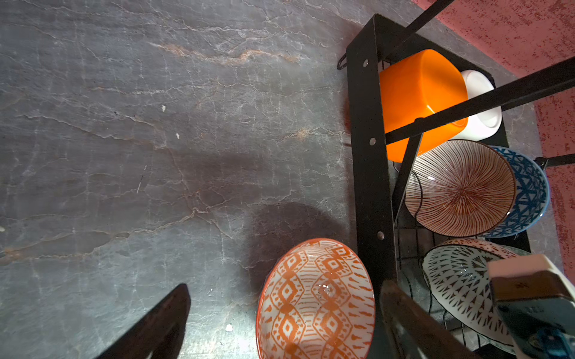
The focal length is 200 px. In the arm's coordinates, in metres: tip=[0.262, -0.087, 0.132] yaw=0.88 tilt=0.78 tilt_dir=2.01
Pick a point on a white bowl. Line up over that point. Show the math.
White bowl: at (484, 124)
Spot straight below the gripper: (238, 257)
Offset right in the image: about 0.329 m
Offset up in the image: about 0.162 m
Image right, in the arm's axes = (cos(yaw), sin(yaw)) = (cos(0.88), sin(0.88)) = (0.637, 0.771)
Image up, in the arm's axes = (-sin(yaw), cos(yaw)) = (-0.771, 0.637)
Move = offset right * image right + offset up * image up = 0.329 * (0.637, 0.771) + 0.162 * (-0.771, 0.637) = (0.085, 0.357) m
New position = tip + move = (0.262, -0.087) + (0.085, 0.357) = (0.347, 0.270) m
Distance to move = sqrt(0.085^2 + 0.357^2) = 0.367 m
Lined up already (within 0.02 m)? 0.367 >= 0.02, so no
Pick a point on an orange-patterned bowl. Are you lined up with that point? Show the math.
Orange-patterned bowl: at (316, 307)
Spot straight below the gripper: (238, 257)
Offset right in the image: about 0.082 m
Offset up in the image: about -0.050 m
Image right, in the arm's axes = (cos(yaw), sin(yaw)) = (cos(0.88), sin(0.88)) = (0.637, 0.771)
Image up, in the arm's axes = (-sin(yaw), cos(yaw)) = (-0.771, 0.637)
Move = offset right * image right + offset up * image up = 0.082 * (0.637, 0.771) + (-0.050) * (-0.771, 0.637) = (0.091, 0.031) m
New position = tip + move = (0.262, -0.087) + (0.091, 0.031) = (0.353, -0.056) m
Distance to move = sqrt(0.091^2 + 0.031^2) = 0.096 m
Lined up (within 0.02 m)? 0.096 >= 0.02, so no
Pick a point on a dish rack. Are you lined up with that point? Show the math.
Dish rack: at (394, 241)
Spot straight below the gripper: (238, 257)
Offset right in the image: about 0.131 m
Offset up in the image: about 0.015 m
Image right, in the arm's axes = (cos(yaw), sin(yaw)) = (cos(0.88), sin(0.88)) = (0.637, 0.771)
Image up, in the arm's axes = (-sin(yaw), cos(yaw)) = (-0.771, 0.637)
Move = offset right * image right + offset up * image up = 0.131 * (0.637, 0.771) + 0.015 * (-0.771, 0.637) = (0.072, 0.111) m
New position = tip + move = (0.262, -0.087) + (0.072, 0.111) = (0.334, 0.024) m
Distance to move = sqrt(0.072^2 + 0.111^2) = 0.132 m
Lined up (within 0.02 m)? 0.132 >= 0.02, so no
